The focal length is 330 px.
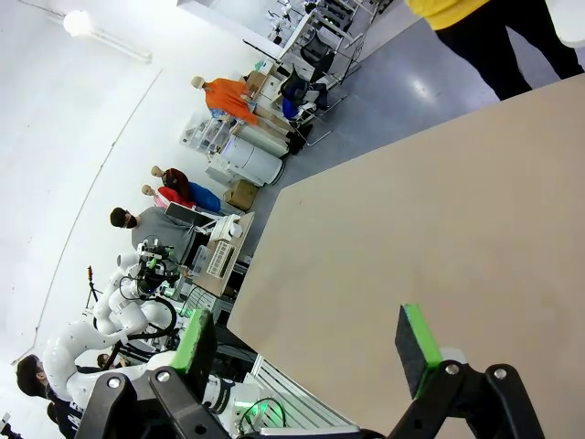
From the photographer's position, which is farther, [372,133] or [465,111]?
[372,133]

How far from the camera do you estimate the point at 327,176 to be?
3.317 ft

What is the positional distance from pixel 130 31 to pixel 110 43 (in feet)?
1.12

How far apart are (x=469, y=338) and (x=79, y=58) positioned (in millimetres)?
5315

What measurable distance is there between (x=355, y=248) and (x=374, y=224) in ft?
0.23

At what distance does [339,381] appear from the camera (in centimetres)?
56.5

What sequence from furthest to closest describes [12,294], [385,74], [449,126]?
[12,294] > [385,74] > [449,126]

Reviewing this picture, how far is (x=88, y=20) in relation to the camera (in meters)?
3.38

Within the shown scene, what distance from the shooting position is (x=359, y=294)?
2.095ft

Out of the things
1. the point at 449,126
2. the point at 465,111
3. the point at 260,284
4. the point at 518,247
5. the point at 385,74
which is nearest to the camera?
the point at 518,247

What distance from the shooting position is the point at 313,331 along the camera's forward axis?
0.71 m

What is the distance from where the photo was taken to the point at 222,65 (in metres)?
4.35

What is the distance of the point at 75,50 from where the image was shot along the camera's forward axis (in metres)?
3.58

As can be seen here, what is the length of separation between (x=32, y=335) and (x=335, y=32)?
20.401 feet

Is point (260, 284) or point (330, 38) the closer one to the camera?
point (260, 284)

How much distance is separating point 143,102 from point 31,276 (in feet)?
9.66

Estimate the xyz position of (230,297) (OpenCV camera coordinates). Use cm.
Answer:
(-42.0, 47.4, 214.9)

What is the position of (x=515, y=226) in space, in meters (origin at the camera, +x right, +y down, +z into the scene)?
(0.312, 0.000, 0.396)

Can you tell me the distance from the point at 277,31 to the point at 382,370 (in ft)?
16.75

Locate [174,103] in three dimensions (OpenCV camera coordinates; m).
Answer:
(-1.725, -1.765, 4.349)

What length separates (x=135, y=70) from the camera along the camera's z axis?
405.1cm

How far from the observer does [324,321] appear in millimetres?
695

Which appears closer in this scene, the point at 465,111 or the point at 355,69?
the point at 465,111
